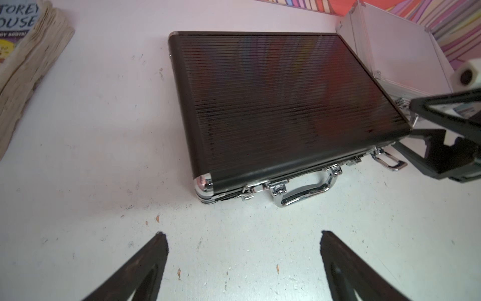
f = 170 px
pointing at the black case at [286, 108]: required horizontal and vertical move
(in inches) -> right 2.3 inches and up 1.3 inches
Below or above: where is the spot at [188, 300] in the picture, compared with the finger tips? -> below
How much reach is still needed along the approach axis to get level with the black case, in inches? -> ~5.9 inches
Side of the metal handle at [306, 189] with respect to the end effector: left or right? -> right
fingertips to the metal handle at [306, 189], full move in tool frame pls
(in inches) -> right 4.0 inches, down 3.2 inches and forward 5.6 inches
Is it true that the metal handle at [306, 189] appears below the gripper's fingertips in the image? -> no
